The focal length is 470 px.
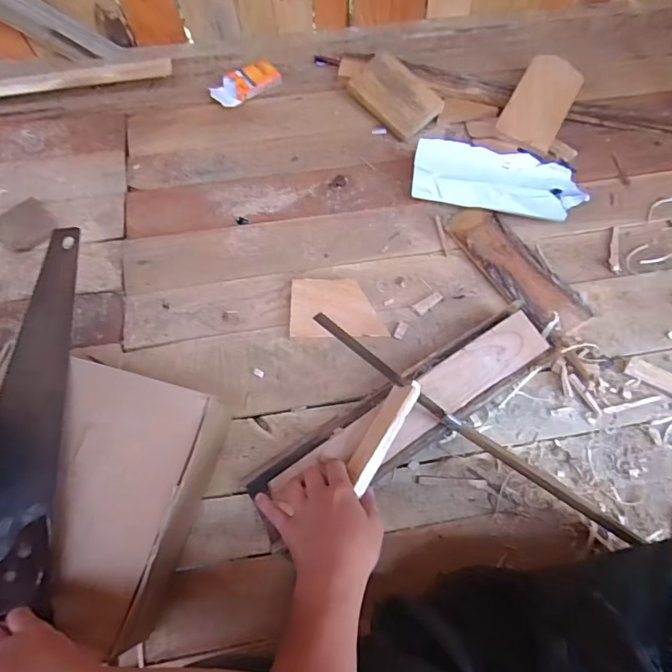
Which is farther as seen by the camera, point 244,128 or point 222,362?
point 244,128

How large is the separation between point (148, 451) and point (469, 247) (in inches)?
20.58

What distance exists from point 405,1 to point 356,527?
36.22 inches

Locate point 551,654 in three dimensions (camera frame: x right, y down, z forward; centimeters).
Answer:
(16.9, 25.0, 36.5)

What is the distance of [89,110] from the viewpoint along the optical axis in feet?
2.673

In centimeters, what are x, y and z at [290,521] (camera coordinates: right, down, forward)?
(-4.4, 18.0, 45.0)

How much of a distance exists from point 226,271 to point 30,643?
0.487 metres

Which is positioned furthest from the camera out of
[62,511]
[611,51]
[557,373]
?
[611,51]

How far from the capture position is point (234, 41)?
86.7 centimetres

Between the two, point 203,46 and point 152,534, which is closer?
point 152,534

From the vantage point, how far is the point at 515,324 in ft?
1.957

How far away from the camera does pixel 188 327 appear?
26.21 inches

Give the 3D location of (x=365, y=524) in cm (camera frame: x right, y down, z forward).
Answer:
(2.6, 17.0, 41.8)

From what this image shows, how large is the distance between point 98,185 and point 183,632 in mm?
660

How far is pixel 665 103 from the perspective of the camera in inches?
32.50

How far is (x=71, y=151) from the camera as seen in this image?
30.80 inches

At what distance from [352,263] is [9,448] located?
0.487 meters

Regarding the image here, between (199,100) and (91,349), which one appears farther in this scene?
(199,100)

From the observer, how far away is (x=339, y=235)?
72.7 cm

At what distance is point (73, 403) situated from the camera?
1.685 ft

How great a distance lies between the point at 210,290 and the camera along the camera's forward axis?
690 mm

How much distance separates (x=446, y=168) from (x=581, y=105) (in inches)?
12.04

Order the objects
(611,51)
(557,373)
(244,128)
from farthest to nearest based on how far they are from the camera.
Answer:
(611,51) → (244,128) → (557,373)
